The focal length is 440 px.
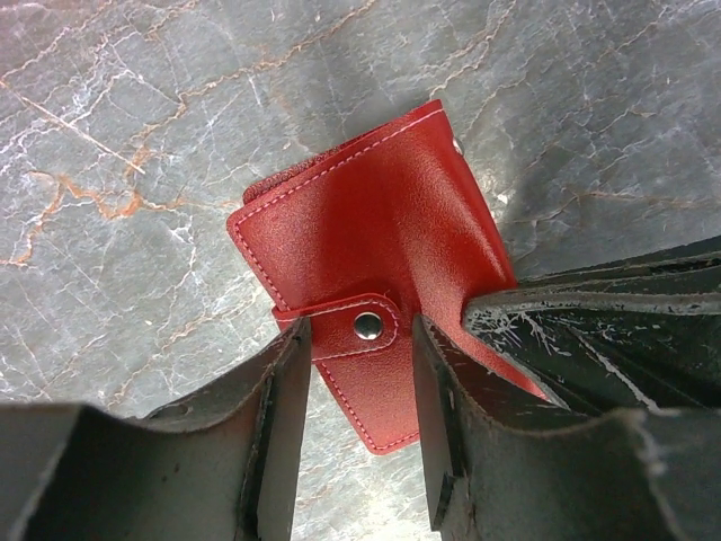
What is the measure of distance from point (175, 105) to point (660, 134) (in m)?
0.16

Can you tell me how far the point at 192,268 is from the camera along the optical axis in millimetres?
163

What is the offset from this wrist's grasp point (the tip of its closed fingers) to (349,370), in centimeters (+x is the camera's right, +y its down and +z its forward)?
(-0.4, 1.5, 0.6)

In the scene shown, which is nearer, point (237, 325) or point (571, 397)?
point (571, 397)

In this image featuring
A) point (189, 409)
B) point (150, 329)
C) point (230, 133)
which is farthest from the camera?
point (150, 329)

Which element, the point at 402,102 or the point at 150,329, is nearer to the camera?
the point at 402,102

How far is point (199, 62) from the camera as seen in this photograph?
144mm

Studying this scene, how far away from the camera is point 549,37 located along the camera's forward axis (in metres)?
0.14

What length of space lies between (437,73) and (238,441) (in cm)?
12.6

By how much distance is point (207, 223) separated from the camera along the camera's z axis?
0.16 m

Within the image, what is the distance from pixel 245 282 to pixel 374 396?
0.06 meters

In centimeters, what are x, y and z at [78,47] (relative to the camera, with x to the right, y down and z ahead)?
(-9.6, -7.4, 14.4)

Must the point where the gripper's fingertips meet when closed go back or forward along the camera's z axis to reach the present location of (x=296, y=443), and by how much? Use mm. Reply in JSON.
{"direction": "back", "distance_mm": 36}

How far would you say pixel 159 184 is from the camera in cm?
15.6

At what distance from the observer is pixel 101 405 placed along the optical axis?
0.18 metres

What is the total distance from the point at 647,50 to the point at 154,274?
18.5 centimetres

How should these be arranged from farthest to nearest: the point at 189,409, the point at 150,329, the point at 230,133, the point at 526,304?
the point at 150,329
the point at 230,133
the point at 526,304
the point at 189,409

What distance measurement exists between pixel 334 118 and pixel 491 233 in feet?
0.21

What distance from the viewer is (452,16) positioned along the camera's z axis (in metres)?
0.14

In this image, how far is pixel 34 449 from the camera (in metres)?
0.03

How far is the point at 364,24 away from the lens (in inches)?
5.51

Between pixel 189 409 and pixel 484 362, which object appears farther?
pixel 484 362

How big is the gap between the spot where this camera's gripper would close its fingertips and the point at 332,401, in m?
0.04

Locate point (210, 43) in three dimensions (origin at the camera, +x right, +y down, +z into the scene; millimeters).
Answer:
(-51, -75, 143)

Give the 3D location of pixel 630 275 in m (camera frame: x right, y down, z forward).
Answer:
(0.068, 0.001, 0.113)

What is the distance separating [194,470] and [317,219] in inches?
3.78

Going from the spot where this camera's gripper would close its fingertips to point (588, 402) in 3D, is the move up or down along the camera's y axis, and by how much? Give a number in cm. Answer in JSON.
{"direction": "down", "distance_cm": 1.8}
